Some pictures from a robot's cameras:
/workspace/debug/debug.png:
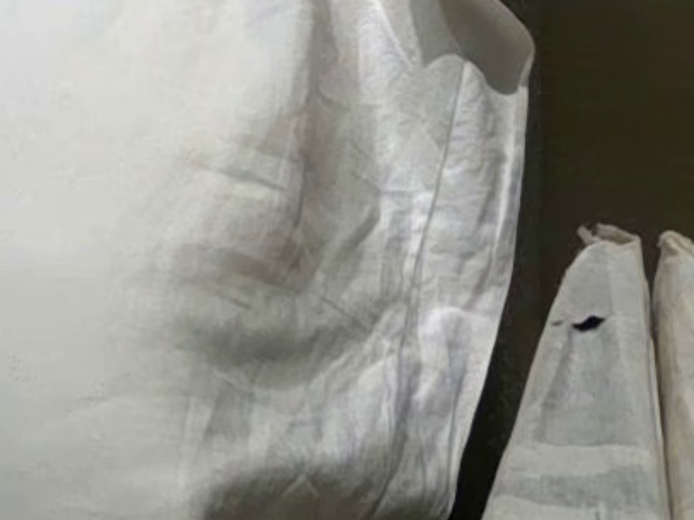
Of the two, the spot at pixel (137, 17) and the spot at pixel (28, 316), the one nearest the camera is the spot at pixel (28, 316).
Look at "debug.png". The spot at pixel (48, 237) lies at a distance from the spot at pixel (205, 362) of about 0.056 m.
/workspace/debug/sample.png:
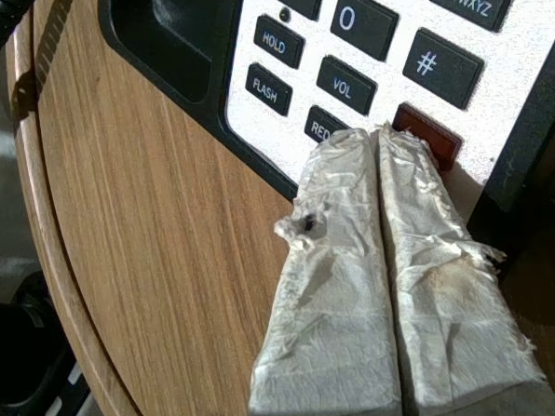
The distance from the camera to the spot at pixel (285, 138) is 0.148 m.
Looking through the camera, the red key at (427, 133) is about 0.115 m away.
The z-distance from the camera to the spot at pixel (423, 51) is 0.110 m.
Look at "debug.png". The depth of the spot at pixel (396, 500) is 0.372 m.
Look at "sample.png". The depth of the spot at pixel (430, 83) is 0.111 m.
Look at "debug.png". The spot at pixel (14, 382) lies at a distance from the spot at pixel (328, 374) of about 0.107 m.
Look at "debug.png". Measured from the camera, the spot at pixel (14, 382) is 0.306 m away.
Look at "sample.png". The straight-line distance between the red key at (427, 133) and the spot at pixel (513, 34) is 0.025 m.
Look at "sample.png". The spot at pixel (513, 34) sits 0.097 m from the camera.
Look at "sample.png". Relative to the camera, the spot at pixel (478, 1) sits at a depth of 0.099 m.
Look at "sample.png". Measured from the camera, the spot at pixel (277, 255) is 0.203 m away.
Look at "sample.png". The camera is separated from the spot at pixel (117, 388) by 0.290 m.
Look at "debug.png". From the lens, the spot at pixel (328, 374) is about 0.376 m away.
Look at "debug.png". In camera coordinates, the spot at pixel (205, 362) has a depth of 0.325 m.
